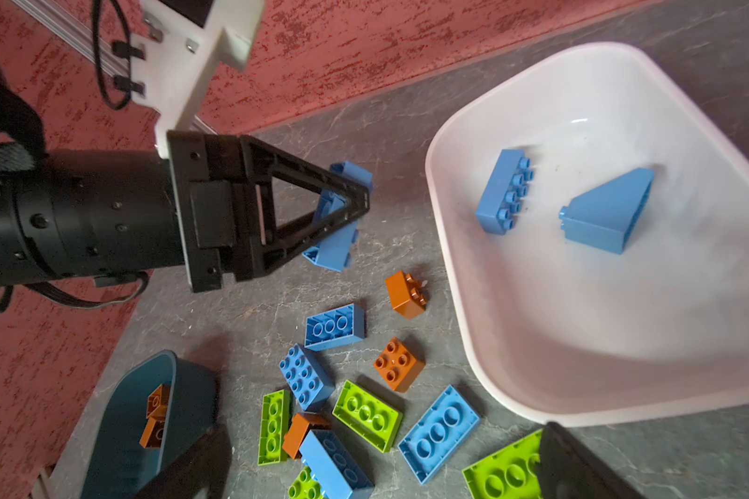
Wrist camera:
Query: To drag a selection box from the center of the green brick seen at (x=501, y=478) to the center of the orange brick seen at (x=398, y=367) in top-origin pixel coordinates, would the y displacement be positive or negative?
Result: negative
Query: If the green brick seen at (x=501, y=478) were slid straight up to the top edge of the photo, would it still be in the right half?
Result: yes
